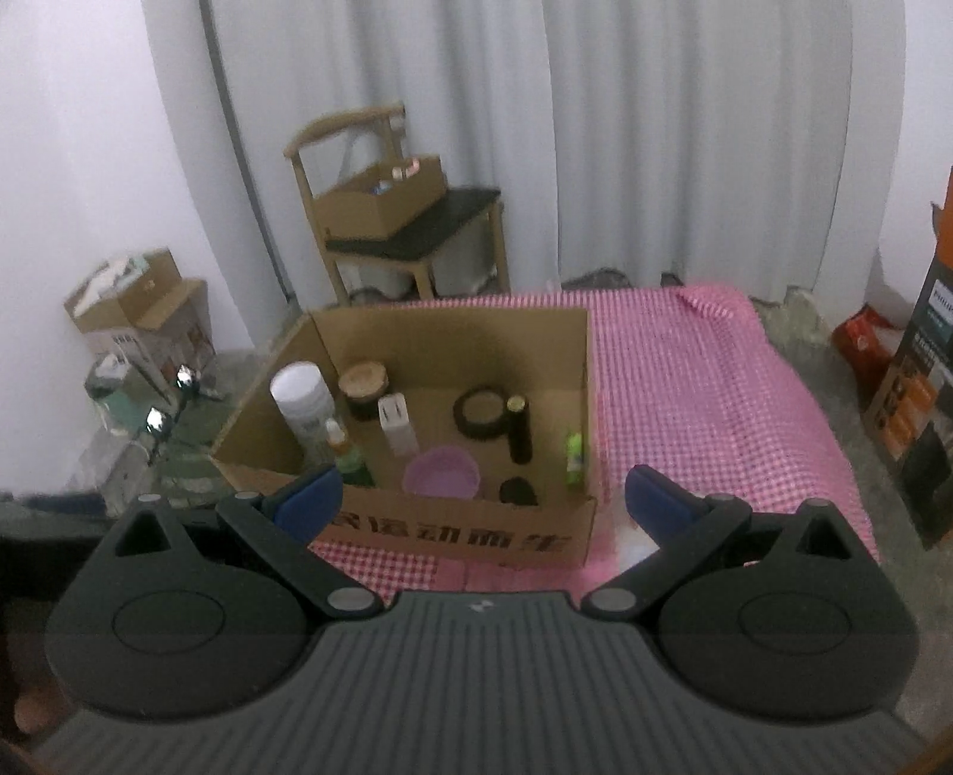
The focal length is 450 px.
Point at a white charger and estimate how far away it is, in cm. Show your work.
Location: (392, 407)
Edge pixels: (388, 395), (405, 456)
Apparent size = √((405 − 388)² + (456 − 395)²) = 63 px
True size ≈ 6.6 cm
Distance = focal length × true size / apparent size = 450 × 6.6 / 63 = 47.1 cm
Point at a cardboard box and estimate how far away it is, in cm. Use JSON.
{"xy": [349, 211], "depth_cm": 103.9}
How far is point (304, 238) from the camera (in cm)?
154.9
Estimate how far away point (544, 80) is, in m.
1.077
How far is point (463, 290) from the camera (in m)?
1.585
